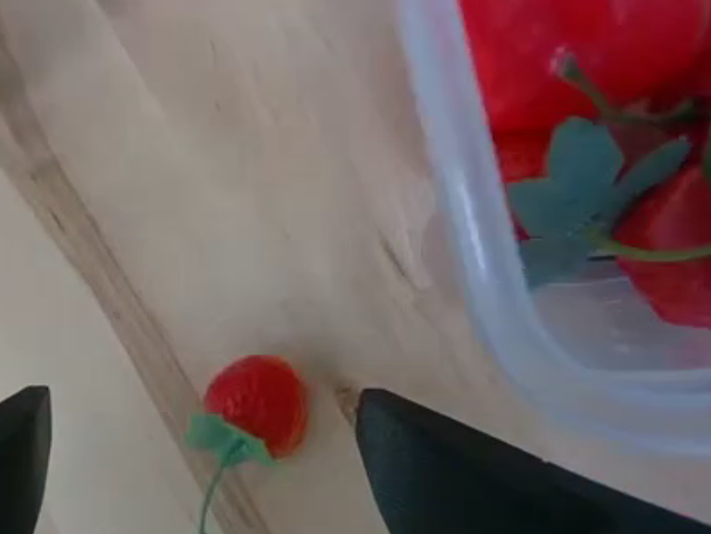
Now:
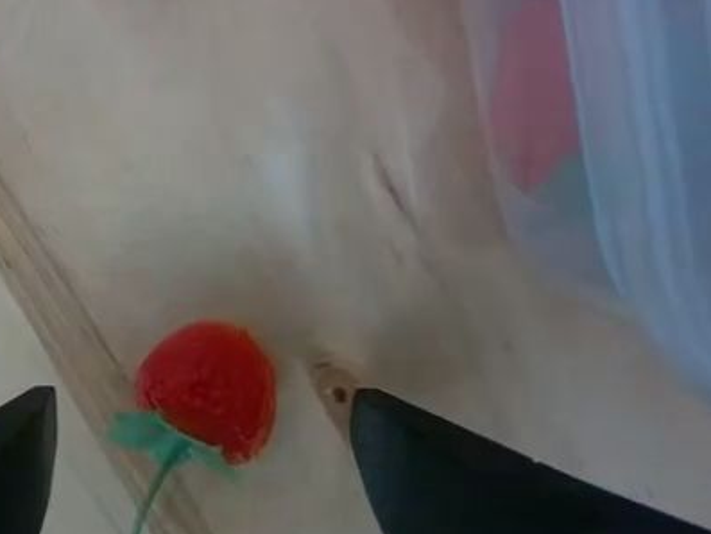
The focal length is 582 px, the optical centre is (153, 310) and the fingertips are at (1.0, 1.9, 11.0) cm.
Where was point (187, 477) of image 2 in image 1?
[243, 472]
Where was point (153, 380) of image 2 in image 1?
[217, 397]
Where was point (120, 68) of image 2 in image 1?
[195, 178]
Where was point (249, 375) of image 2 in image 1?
[287, 392]
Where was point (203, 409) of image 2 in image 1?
[253, 418]
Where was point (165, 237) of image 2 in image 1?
[227, 296]
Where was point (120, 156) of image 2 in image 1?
[195, 239]
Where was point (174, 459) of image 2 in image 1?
[231, 455]
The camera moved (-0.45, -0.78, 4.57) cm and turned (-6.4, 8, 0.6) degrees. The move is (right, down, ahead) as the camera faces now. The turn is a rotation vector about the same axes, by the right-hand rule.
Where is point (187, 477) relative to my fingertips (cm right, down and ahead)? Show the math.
In image 1: (243, 472)
Lens distortion: small
Corrected for the turn = (243, 472) rotated by (6.4, -8, -0.6) degrees = (161, 402)
Shift in y = 402 - 477 = -75 px
Pixels from centre = 402 - 310 = 92 px
Depth = (focal length × move down - pixels from centre × move ahead) / shift = (582 × (-0.78) - 92 × 4.57) / (-75) = (-453.96 - 420.44) / (-75) = -874.4 / (-75) = 11.7 cm
Right of the camera = (x - centre x) × depth / focal length = (187 - 153) × 11.7 / 582 = 0.7 cm
Down from the camera = (y - centre y) × depth / focal length = (477 - 310) × 11.7 / 582 = 3.4 cm
Offset = (right, down, depth) - fingertips = (0.7, 3.4, 11.7) - (1.0, 1.9, 11.0) = (-0.3, 1.5, 0.7) cm
Is that point where the fingertips would close? maybe
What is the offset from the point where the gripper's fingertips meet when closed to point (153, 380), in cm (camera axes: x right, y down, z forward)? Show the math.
In image 1: (217, 397)
Lens distortion: small
Corrected for the turn = (217, 397) rotated by (6.4, -8, -0.6) degrees = (136, 331)
Shift in y = 331 - 380 = -49 px
Pixels from centre = 331 - 310 = 21 px
Depth = (focal length × move down - pixels from centre × move ahead) / shift = (582 × (-0.78) - 21 × 4.57) / (-49) = (-453.96 - 95.97) / (-49) = -549.93 / (-49) = 11.2 cm
Right of the camera = (x - centre x) × depth / focal length = (153 - 153) × 11.2 / 582 = 0.0 cm
Down from the camera = (y - centre y) × depth / focal length = (380 - 310) × 11.2 / 582 = 1.3 cm
Offset = (right, down, depth) - fingertips = (0.0, 1.3, 11.2) - (1.0, 1.9, 11.0) = (-1.0, -0.6, 0.2) cm
Is that point where the fingertips would close? yes
